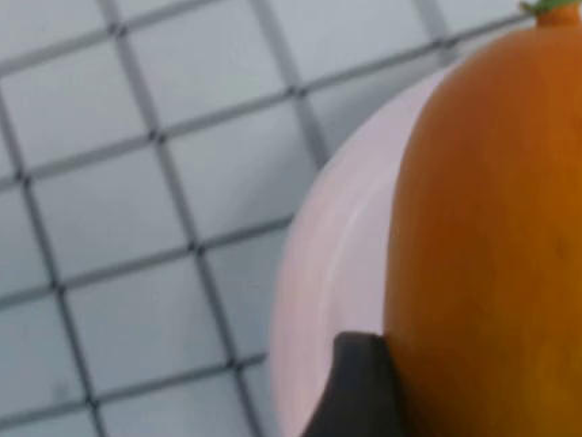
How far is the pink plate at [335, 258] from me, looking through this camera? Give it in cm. Roughly 25.1 centimeters from the viewpoint.
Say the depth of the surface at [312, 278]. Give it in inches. About 9.8 inches from the camera.
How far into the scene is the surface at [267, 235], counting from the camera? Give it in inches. About 10.2 inches from the camera.
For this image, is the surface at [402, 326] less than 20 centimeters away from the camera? Yes
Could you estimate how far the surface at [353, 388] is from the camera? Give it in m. The surface at [353, 388] sits about 0.093 meters away.
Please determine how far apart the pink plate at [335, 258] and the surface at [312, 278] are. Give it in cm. It's about 0.9 centimeters.
